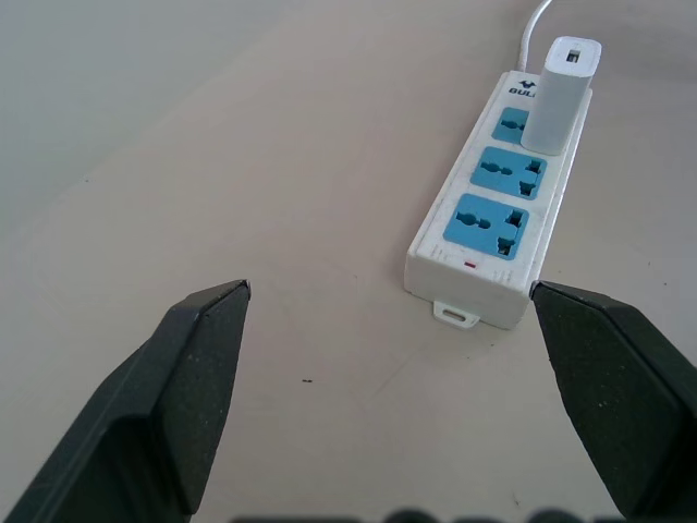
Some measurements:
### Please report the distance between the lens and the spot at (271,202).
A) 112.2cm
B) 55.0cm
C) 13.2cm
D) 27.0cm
D)

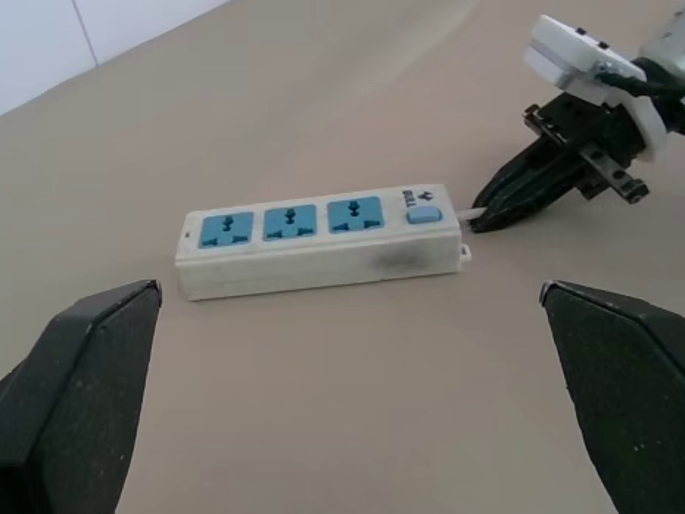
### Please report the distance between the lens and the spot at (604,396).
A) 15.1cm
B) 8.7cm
B)

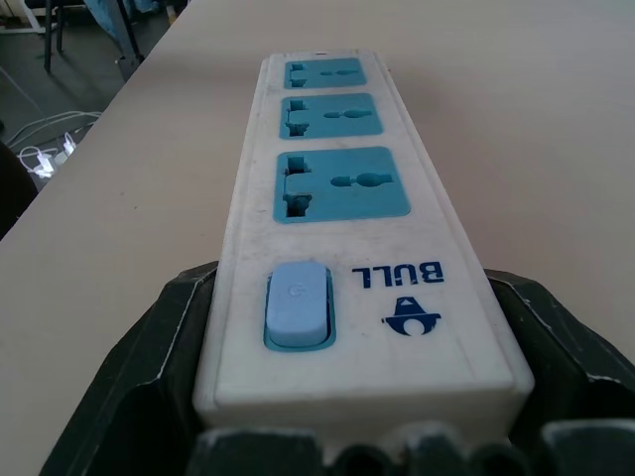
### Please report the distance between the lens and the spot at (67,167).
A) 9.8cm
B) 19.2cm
B)

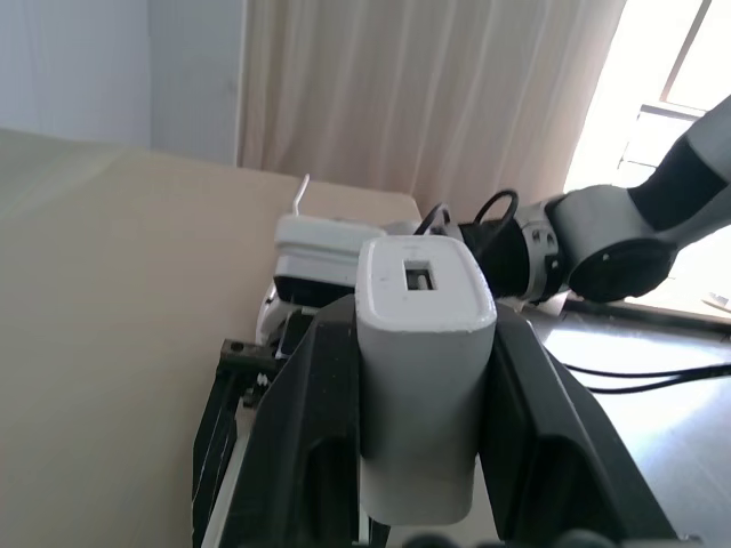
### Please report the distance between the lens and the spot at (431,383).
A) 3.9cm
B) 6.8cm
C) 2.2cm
B)

